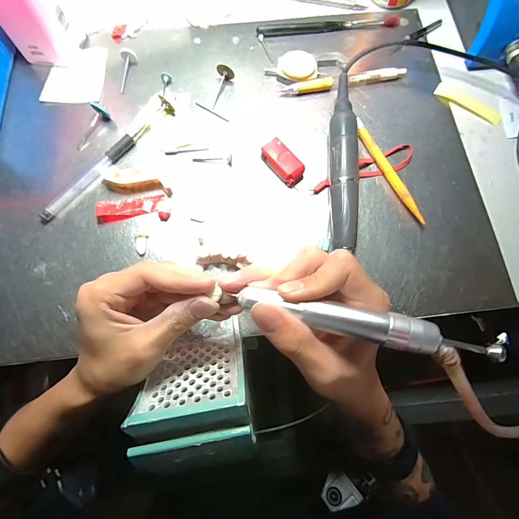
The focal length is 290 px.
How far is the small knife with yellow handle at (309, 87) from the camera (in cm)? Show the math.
Edge pixels: (280, 91), (333, 83)
True size: about 5.9 cm
Size in pixels = sqrt((333 - 280)^2 + (91 - 83)^2) = 54 px
Depth = focal length * true size / size in pixels = 290 * 5.9 / 54 = 31.7 cm
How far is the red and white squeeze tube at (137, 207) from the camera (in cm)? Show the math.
Edge pixels: (95, 211), (170, 207)
True size: about 7.0 cm
Size in pixels = sqrt((170 - 95)^2 + (211 - 207)^2) = 75 px
Depth = focal length * true size / size in pixels = 290 * 7.0 / 75 = 27.1 cm
